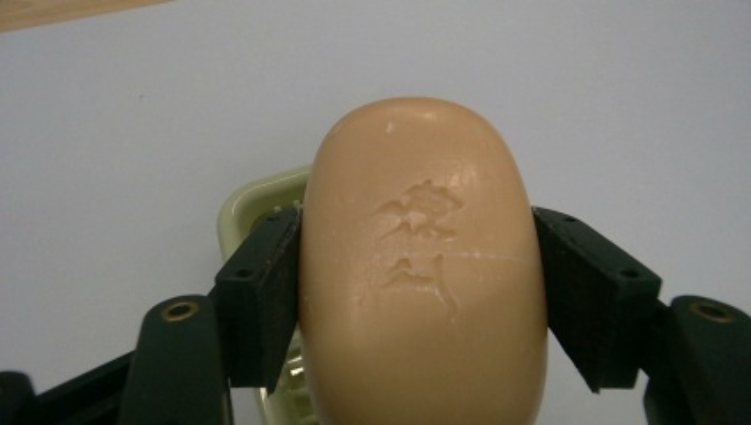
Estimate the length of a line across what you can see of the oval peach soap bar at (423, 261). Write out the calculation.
Actual span: about 5.1 cm
Opposite edges: (301, 261), (539, 261)
Span in pixels = 539 - 301 = 238 px
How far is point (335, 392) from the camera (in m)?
0.072
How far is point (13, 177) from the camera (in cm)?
19.8
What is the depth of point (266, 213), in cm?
16.7
